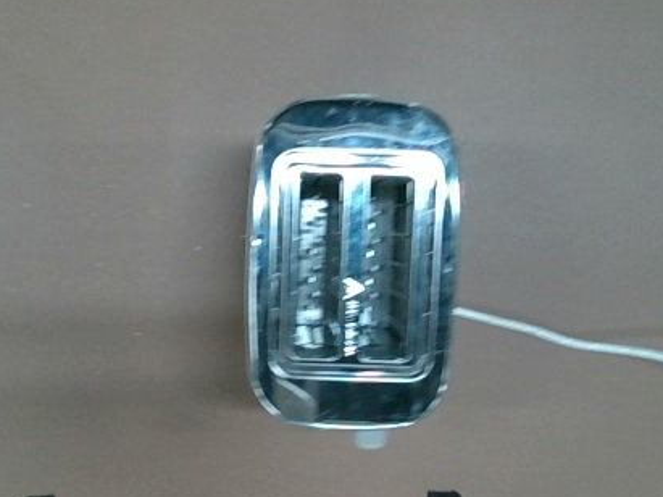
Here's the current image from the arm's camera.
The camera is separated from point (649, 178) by 66.2 cm.
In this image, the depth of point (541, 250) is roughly 65.6 cm.
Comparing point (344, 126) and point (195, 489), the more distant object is point (195, 489).
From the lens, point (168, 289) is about 63.2 cm away.
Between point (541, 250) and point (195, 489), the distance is 43.7 cm.
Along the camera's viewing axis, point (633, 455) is 67.1 cm out.
